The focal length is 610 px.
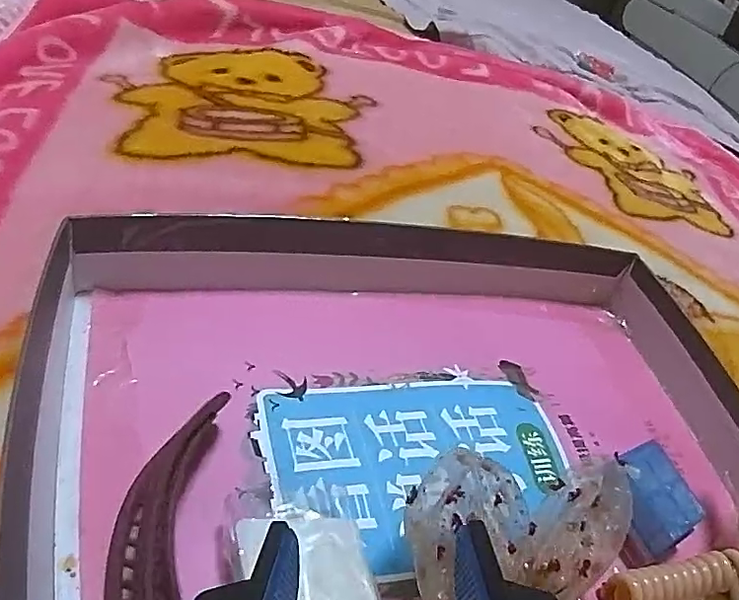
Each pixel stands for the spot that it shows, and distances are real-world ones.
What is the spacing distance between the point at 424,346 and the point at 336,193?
0.125m

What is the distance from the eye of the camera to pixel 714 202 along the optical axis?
0.574m

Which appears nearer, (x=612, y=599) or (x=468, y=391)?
(x=612, y=599)

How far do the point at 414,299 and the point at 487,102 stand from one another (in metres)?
0.339

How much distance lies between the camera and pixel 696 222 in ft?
1.662

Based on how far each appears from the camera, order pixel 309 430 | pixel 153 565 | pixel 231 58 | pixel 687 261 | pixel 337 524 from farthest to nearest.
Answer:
pixel 231 58, pixel 687 261, pixel 309 430, pixel 337 524, pixel 153 565

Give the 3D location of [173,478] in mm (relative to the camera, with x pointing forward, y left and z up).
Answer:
(164, 57, -50)

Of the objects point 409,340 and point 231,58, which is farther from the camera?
point 231,58

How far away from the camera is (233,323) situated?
0.841ft

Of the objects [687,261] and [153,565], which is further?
[687,261]

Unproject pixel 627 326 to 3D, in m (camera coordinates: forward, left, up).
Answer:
(0.332, -0.149, -0.012)

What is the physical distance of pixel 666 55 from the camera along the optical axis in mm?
1967

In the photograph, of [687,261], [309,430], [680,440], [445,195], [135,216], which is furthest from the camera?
[687,261]

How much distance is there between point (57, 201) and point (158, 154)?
0.243 feet

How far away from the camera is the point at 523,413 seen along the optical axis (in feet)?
0.828

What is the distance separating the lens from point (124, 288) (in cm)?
25.3

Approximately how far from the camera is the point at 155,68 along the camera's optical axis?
44.6 cm

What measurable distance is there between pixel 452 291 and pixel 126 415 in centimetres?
17.2

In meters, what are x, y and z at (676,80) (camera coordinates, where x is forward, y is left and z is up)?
(1.056, -0.603, 0.461)

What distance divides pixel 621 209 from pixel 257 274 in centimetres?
33.0

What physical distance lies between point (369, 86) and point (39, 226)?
32.2 cm

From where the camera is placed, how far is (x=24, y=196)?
291mm

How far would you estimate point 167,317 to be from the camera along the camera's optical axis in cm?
25.0
